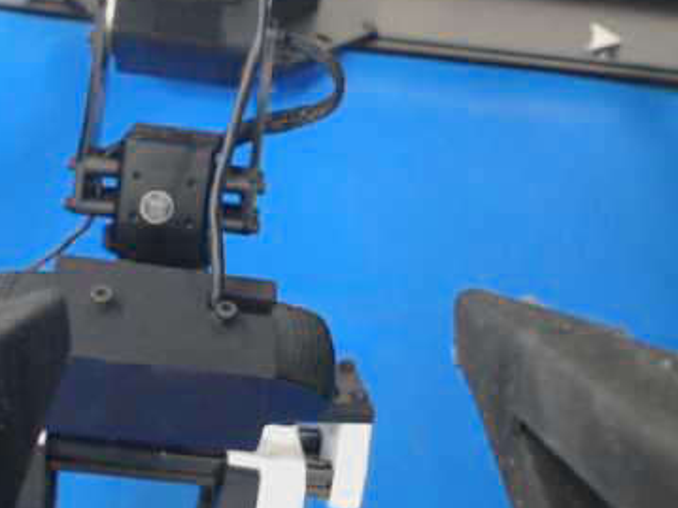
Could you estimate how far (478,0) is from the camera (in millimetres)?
867

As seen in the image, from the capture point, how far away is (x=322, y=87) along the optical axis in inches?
29.71

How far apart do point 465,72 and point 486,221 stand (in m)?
0.15

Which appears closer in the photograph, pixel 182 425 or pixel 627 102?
pixel 182 425

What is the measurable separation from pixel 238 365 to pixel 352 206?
39.1 cm

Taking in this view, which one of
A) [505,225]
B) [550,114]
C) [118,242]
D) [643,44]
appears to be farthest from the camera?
[643,44]

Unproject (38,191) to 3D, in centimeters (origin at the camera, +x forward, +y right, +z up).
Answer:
(62.9, -15.5, 3.2)

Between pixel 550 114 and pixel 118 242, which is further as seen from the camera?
pixel 550 114

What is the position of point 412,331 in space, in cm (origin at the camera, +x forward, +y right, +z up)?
(59.6, 3.5, -3.7)

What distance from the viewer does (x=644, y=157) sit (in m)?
0.75

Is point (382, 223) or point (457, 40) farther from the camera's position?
point (457, 40)

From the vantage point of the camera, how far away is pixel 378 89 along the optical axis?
756mm

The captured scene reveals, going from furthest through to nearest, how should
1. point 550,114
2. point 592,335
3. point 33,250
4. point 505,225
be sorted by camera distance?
point 550,114 → point 505,225 → point 33,250 → point 592,335

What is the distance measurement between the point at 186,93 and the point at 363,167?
12.2cm

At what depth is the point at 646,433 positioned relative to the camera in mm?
99

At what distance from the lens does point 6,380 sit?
131mm

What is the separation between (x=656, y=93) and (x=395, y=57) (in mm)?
173

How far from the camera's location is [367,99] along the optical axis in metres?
0.74

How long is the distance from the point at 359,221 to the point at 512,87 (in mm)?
186

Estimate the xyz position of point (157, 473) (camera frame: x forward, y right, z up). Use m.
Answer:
(0.323, -0.048, -0.058)

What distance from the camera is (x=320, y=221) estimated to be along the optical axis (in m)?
0.65

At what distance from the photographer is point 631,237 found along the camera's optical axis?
0.68 metres
